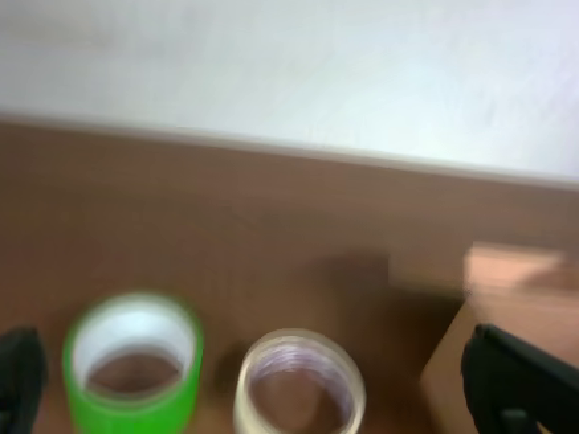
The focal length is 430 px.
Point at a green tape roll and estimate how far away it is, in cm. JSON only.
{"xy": [138, 322], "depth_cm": 32.3}
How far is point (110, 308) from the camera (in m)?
0.305
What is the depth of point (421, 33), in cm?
58.1
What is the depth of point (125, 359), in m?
0.324
